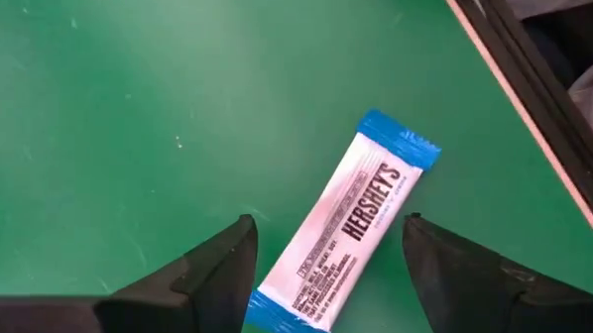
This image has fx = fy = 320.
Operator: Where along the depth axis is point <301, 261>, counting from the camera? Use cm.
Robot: 11.6 cm
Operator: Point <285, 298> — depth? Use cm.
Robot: 11.5 cm
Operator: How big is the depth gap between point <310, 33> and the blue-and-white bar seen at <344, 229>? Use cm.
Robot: 2.8 cm
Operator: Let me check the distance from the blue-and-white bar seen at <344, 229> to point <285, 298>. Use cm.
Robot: 3.3 cm
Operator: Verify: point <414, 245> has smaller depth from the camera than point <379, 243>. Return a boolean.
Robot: true
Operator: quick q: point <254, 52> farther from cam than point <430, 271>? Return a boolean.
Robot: true
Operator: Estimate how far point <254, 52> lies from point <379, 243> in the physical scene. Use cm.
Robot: 9.7 cm
